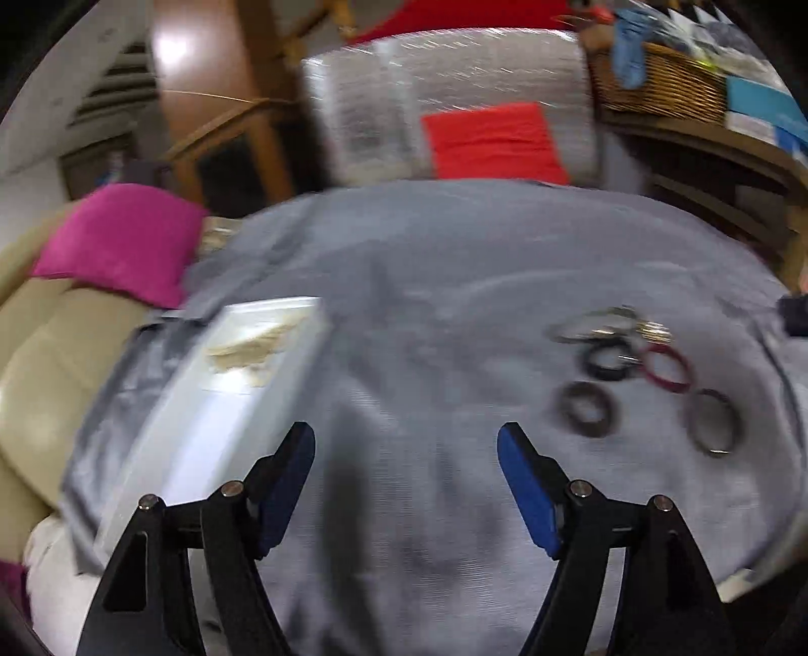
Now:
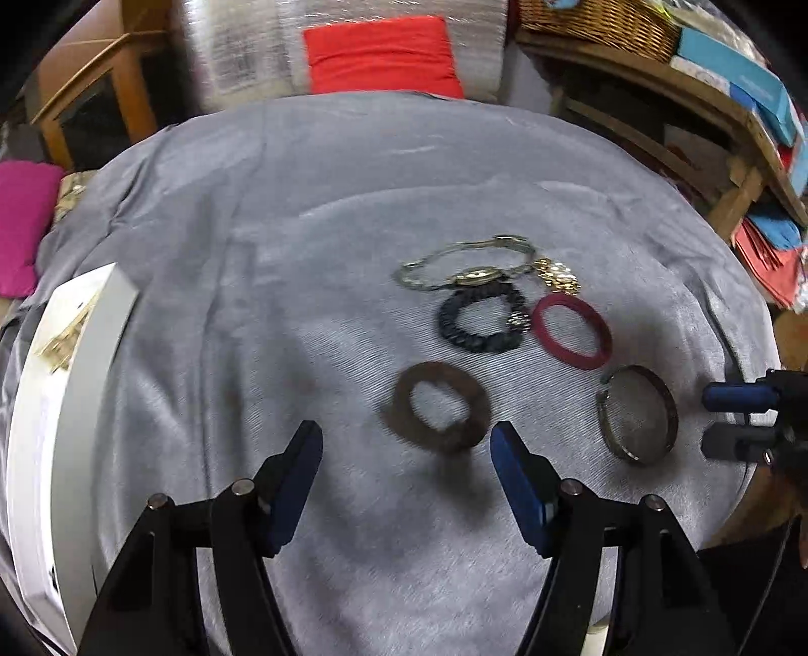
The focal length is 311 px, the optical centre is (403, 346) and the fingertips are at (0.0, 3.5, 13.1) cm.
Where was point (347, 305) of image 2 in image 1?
[515, 349]
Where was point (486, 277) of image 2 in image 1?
[608, 333]
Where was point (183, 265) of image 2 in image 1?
[374, 312]
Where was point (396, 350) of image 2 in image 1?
[554, 378]
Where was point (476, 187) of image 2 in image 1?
[594, 269]
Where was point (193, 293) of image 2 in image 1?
[386, 333]
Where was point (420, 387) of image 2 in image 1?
[573, 400]
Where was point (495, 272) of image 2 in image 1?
[614, 330]
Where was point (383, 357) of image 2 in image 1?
[546, 382]
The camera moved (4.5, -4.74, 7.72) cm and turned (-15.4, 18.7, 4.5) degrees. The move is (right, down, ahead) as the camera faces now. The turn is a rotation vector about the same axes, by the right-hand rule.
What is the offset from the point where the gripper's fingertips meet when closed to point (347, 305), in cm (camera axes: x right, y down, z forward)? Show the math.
Match in image 1: (515, 349)
Lens distortion: too large to triangulate
Depth by eye ~ 19.0 cm
Right of the camera = (x - centre x) * depth / focal length = (347 - 403) * 19.0 / 311 = -3.4 cm
Down from the camera = (y - centre y) * depth / focal length = (305 - 346) * 19.0 / 311 = -2.5 cm
From the fingertips = (right, down, depth) - fingertips = (-3.4, -2.5, 19.0) - (0.0, 3.5, 13.1) = (-3.4, -6.0, 5.9) cm
Between the fingers? no
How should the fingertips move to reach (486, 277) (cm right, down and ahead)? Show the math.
Match in image 1: (608, 333)
Lens distortion: large, but it mostly cancels out here
Without the rotation = (608, 333) rotated by (15.4, -18.7, -4.5) degrees = (486, 243)
Shift in y = 243 - 277 = -34 px
Pixels from centre = 243 - 346 = -103 px
Depth = (focal length * move down - pixels from centre * move ahead) / shift = (311 * (-4.74) - (-103) * 7.72) / (-34) = (-1474.14 - (-795.16)) / (-34) = -678.98 / (-34) = 20.0 cm
Right of the camera ~ 5.5 cm
Down from the camera ~ -4.6 cm
From the fingertips = (right, down, depth) - fingertips = (5.5, -4.6, 20.0) - (0.0, 3.5, 13.1) = (5.5, -8.1, 6.9) cm
Between the fingers? no
